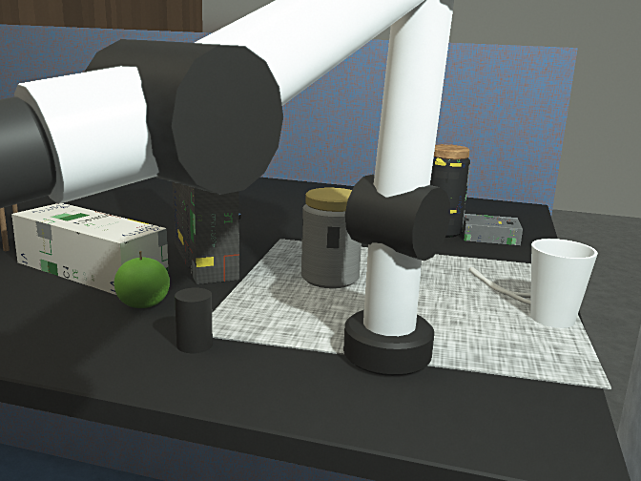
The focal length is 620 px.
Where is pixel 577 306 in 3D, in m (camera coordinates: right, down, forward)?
(0.297, 0.077, 0.709)

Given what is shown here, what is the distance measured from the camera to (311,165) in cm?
140.8

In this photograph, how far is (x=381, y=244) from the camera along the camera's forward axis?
580mm

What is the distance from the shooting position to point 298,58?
0.346 m

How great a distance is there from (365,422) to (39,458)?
1.699 meters

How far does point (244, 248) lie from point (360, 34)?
0.585 metres

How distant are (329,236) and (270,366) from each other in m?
0.220

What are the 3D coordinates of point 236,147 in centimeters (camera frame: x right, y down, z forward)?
(-4.0, -4.4, 29.5)

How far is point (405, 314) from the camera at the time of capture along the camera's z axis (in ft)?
1.965

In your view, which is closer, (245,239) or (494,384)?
(494,384)

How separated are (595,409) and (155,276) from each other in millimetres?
479

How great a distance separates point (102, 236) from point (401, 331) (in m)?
0.390

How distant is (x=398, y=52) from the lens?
21.21 inches

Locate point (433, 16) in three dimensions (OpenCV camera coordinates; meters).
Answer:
(0.096, -0.190, 0.523)

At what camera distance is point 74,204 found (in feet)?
3.799

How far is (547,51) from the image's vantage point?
1.208 metres

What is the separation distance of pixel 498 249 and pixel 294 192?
1.596 feet

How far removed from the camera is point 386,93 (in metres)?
0.555

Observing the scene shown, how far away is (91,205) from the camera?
1.156 meters
